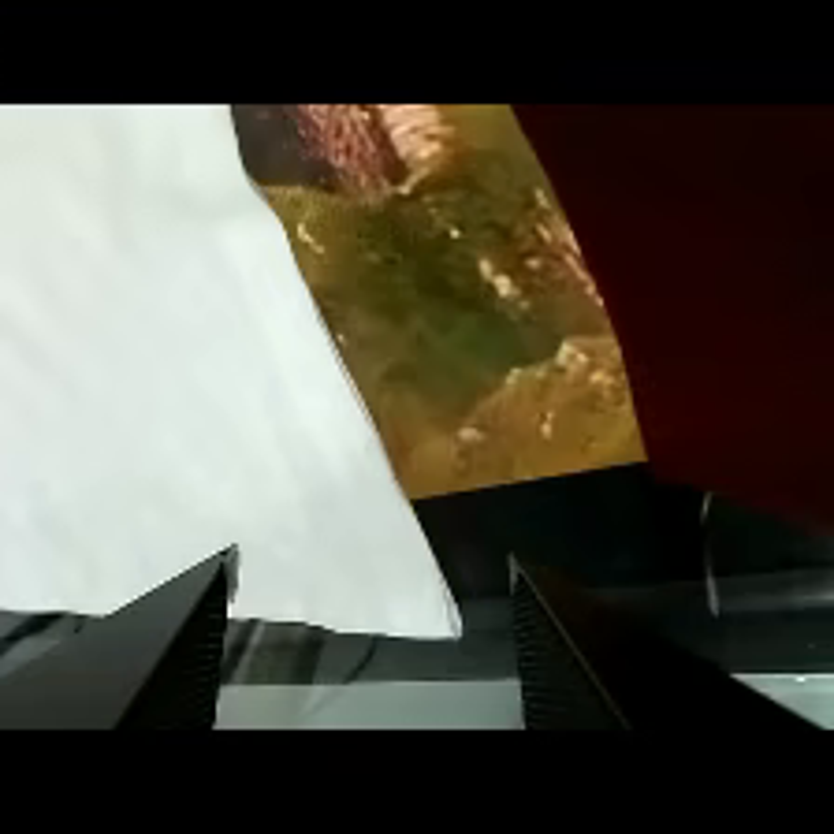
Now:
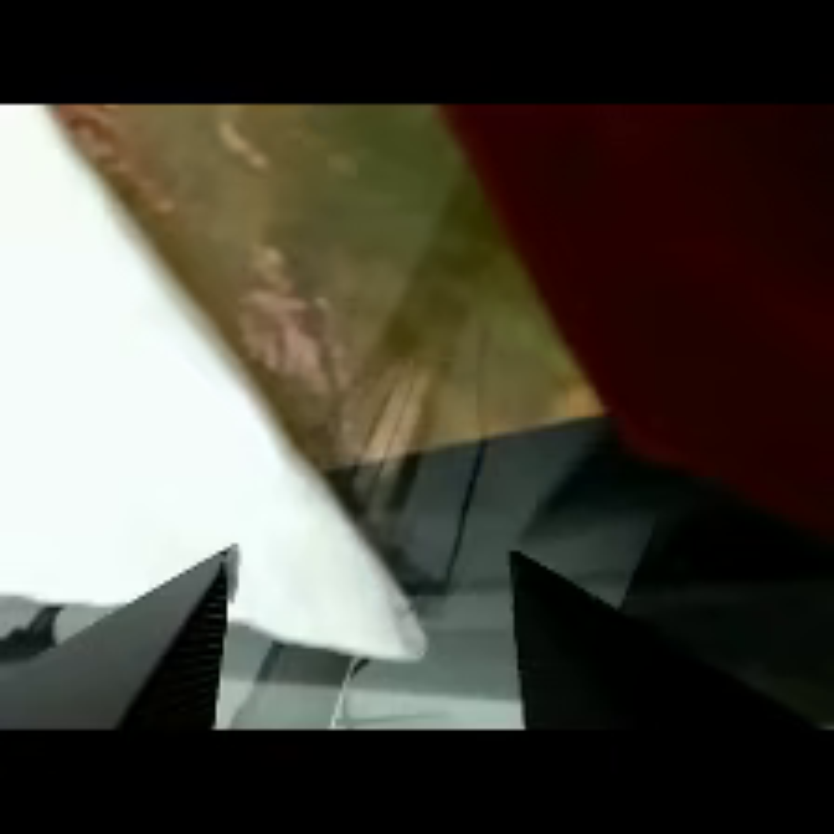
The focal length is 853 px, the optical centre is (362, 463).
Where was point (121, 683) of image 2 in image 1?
on the gripper
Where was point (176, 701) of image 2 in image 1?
on the gripper
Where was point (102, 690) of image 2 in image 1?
on the gripper
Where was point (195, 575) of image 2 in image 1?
on the gripper
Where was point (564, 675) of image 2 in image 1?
on the gripper
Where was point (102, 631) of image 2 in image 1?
on the gripper
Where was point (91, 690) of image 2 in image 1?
on the gripper
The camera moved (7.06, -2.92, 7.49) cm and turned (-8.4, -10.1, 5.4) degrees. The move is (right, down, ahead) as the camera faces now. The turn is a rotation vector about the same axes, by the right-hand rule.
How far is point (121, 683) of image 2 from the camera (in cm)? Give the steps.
Same point in image 1: it moves with the camera, so can't triangulate
Depth by eye ≈ 13.3 cm
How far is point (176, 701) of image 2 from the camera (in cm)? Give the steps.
Same point in image 1: it moves with the camera, so can't triangulate
Depth by eye ≈ 16.0 cm
